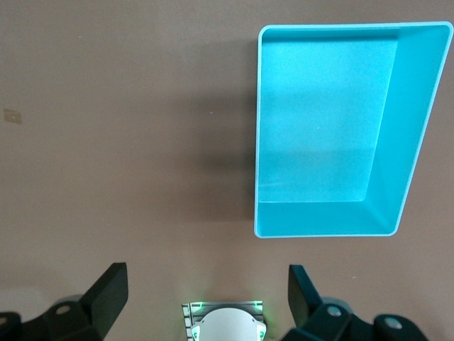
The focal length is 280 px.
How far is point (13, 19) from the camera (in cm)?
41.9
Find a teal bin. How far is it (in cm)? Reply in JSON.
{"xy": [345, 91], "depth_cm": 46.1}
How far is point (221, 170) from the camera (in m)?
0.52
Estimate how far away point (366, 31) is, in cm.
39.4
